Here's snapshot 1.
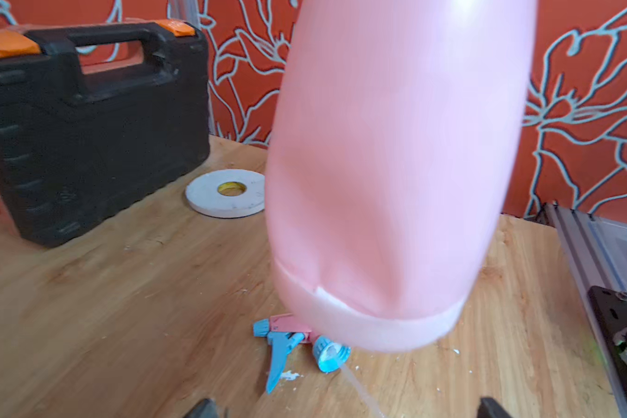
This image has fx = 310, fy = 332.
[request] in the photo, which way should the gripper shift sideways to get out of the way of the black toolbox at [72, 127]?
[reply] Right.
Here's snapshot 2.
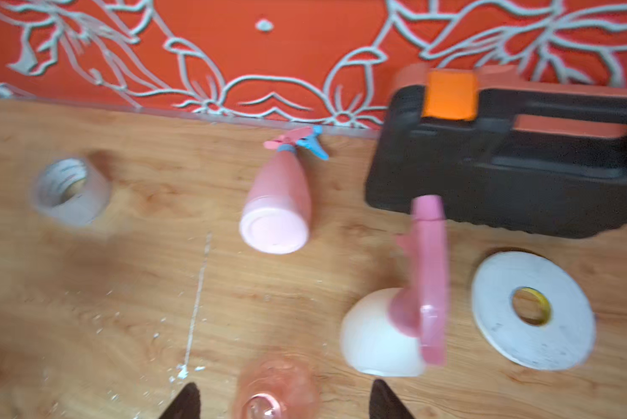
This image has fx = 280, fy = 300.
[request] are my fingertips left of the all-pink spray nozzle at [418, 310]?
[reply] Yes.
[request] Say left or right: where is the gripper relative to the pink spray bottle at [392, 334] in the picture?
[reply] Left.
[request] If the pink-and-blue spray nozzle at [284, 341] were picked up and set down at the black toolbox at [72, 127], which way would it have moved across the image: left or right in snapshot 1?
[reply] Left.
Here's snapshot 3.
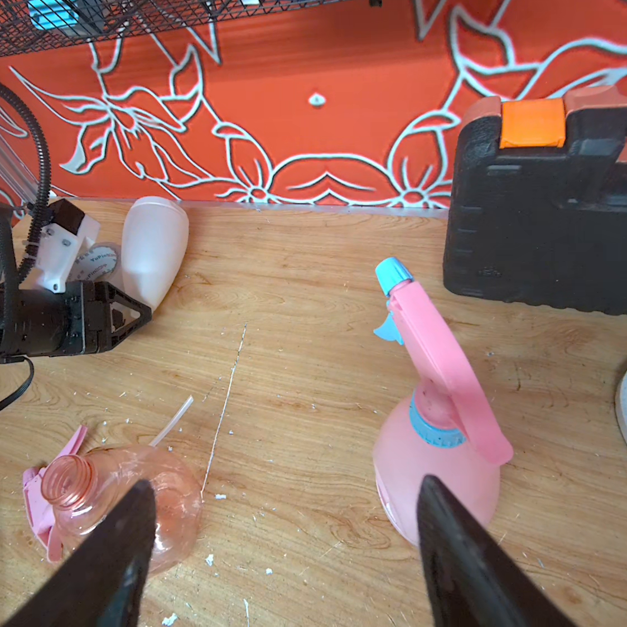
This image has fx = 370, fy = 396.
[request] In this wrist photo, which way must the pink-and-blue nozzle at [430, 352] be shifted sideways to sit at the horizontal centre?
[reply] Left.
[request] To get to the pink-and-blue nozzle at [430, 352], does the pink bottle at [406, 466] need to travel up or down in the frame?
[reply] Up.
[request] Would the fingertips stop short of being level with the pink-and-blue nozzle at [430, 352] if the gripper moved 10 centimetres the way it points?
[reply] No.
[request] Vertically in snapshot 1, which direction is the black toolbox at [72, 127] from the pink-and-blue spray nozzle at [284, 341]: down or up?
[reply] Up.
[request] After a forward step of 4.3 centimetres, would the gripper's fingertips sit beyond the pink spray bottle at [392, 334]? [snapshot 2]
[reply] No.
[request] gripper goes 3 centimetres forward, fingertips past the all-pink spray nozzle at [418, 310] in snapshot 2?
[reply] No.
